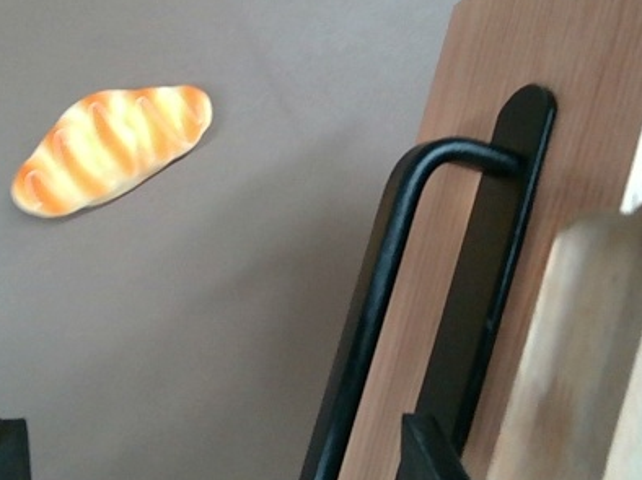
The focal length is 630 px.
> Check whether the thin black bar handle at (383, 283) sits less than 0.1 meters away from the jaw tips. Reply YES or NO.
YES
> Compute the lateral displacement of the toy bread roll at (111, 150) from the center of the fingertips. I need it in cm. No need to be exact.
The TCP must translate sideways to align with the toy bread roll at (111, 150), by 7 centimeters to the left.
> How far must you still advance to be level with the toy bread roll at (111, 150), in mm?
The approach depth from the fingertips to the toy bread roll at (111, 150) is about 229 millimeters.
